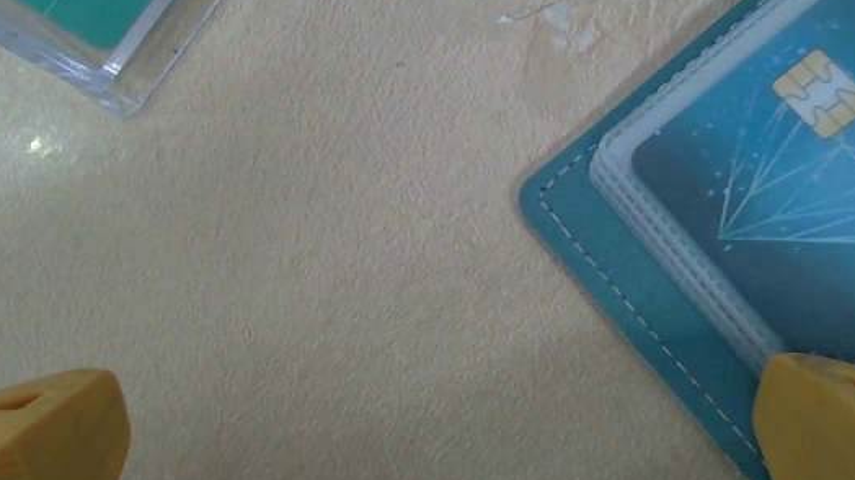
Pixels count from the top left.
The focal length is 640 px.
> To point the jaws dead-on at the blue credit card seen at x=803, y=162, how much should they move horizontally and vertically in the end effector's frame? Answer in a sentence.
To line the gripper up with the blue credit card seen at x=803, y=162, it should move 5.5 centimeters to the right and 3.0 centimeters up.
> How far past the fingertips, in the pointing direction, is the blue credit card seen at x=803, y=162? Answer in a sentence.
Looking down the gripper's axis, the fingertips are behind the blue credit card seen at x=803, y=162 by 1.5 centimeters.
